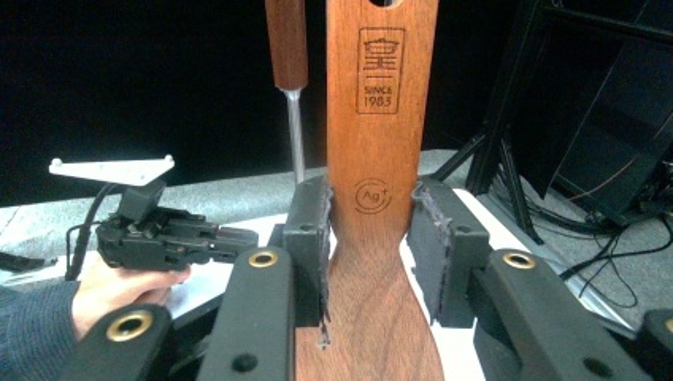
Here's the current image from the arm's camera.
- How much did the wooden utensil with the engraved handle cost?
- Can't tell from the photo.
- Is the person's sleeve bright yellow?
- No, the sleeve is a dark bluish grey.
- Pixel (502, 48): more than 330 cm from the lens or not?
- No.
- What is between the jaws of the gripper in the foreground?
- A brown wooden utensil with a flat handle is between the jaws.
